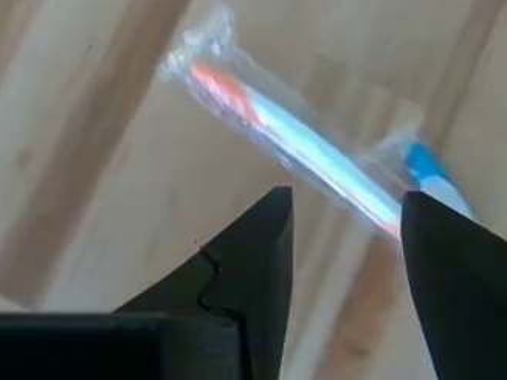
The shaft located at (341, 182) lies ahead of the gripper tips, along the gripper axis, by 5 centimeters.
